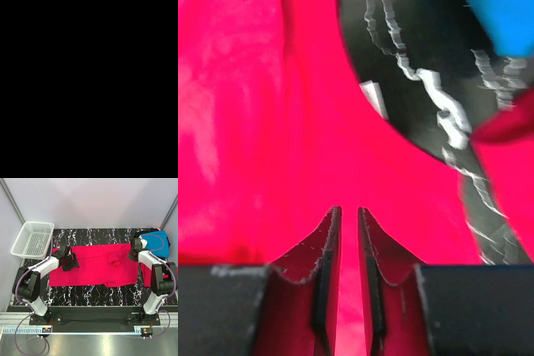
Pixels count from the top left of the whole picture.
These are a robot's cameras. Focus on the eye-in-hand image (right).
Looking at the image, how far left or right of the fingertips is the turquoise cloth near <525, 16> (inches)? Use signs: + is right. 3.0
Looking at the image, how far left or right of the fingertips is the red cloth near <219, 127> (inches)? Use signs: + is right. -3.4
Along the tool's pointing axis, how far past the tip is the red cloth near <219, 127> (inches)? 2.8
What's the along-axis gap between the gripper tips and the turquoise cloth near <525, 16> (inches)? 2.2
